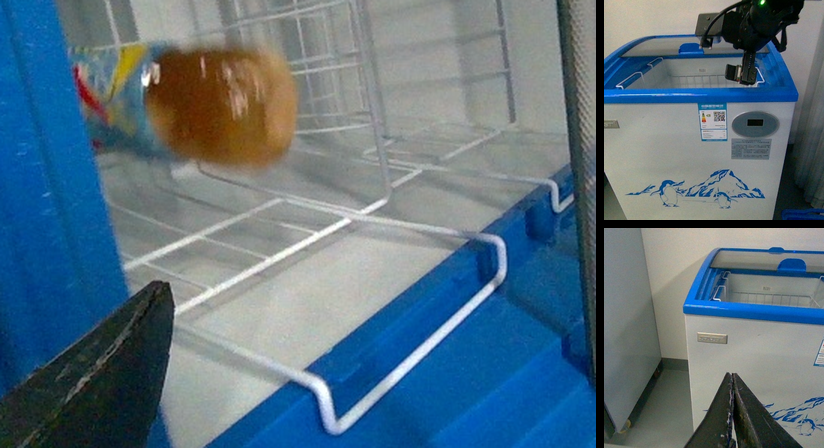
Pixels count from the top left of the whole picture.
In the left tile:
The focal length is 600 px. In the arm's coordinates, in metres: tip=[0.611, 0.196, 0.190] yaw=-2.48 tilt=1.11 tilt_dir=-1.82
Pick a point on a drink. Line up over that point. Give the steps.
Drink: at (191, 103)
Where the gripper would land: (78, 267)
Offset right in the image ≈ 0.117 m
Offset up in the image ≈ 0.067 m
Image right, in the arm's axes = (cos(yaw), sin(yaw)) = (cos(-2.48), sin(-2.48)) = (-0.789, -0.614)
Image up, in the arm's axes = (-sin(yaw), cos(yaw)) = (0.614, -0.789)
Move = offset right · image right + offset up · image up = 0.117 · (-0.789, -0.614) + 0.067 · (0.614, -0.789) = (-0.051, -0.125) m
Target = tip + move = (0.611, 0.196) + (-0.051, -0.125) = (0.560, 0.071) m
Length of the move = √((-0.051)² + (-0.125)²) = 0.135 m
Lined up to begin with (within 0.02 m)? 0.135 ≥ 0.02, so no
